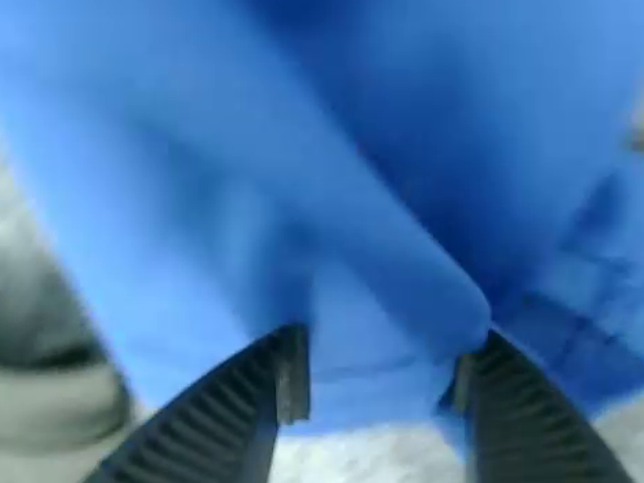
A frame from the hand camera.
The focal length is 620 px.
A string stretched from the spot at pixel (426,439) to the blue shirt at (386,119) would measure 0.085m.
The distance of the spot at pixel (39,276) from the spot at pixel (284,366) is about 0.073m.
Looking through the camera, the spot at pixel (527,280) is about 0.139m away.
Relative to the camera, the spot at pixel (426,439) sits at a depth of 0.164m.
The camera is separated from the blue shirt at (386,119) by 0.132m.
